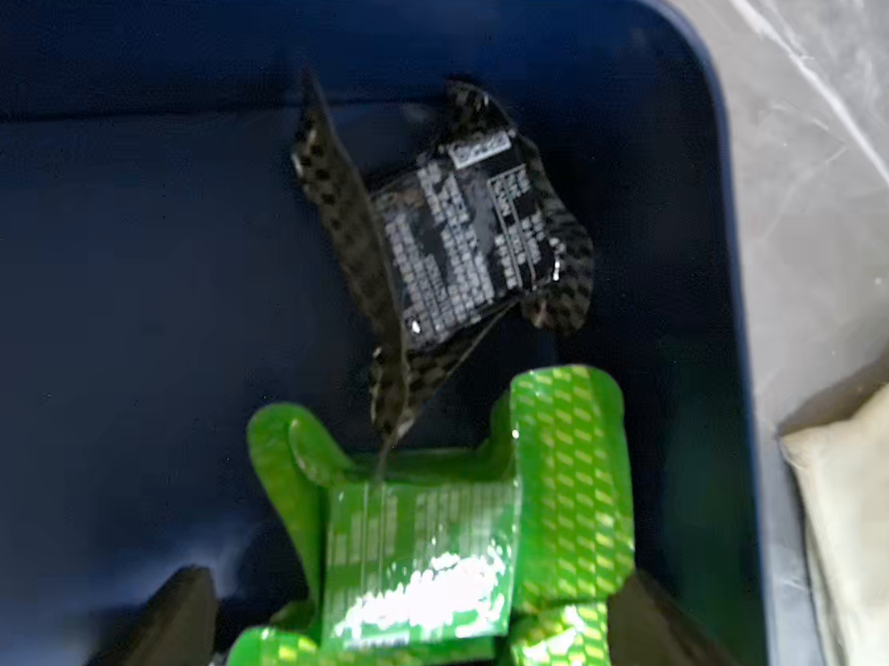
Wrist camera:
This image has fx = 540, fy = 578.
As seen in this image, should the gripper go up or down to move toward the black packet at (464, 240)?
up
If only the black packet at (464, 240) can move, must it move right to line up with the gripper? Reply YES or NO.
NO
